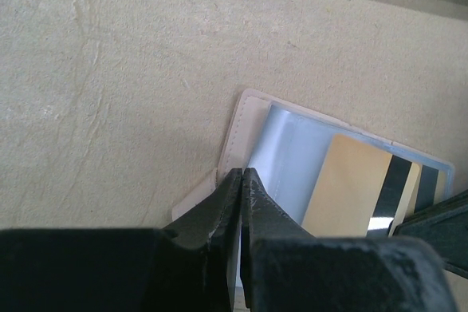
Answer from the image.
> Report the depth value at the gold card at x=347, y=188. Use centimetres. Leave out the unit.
16.4
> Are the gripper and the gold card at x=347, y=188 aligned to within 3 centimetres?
nope
